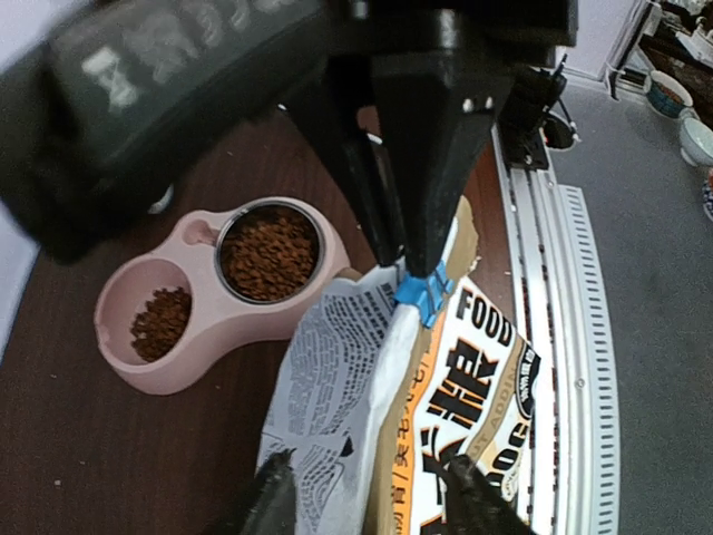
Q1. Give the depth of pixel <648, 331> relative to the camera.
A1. 38.3 centimeters.

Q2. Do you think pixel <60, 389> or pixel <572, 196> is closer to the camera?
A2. Pixel <60, 389>.

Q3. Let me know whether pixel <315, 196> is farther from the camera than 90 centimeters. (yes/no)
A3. No.

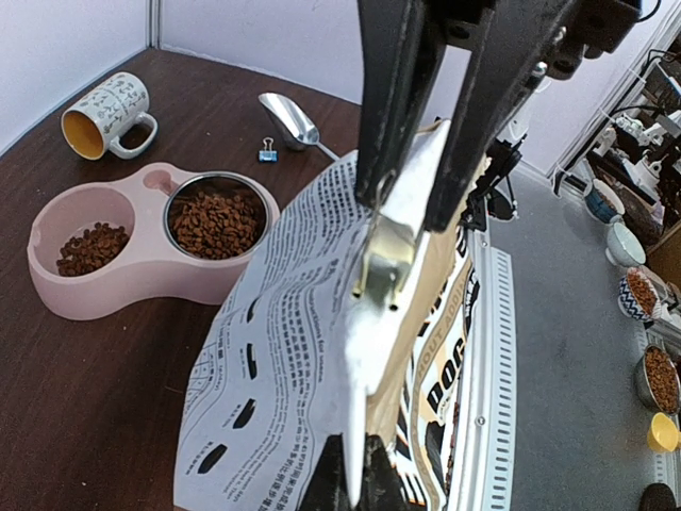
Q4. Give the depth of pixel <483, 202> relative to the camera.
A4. 58.7 centimeters.

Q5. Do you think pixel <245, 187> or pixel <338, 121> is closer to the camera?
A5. Pixel <245, 187>.

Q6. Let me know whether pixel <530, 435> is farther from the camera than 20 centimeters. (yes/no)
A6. Yes.

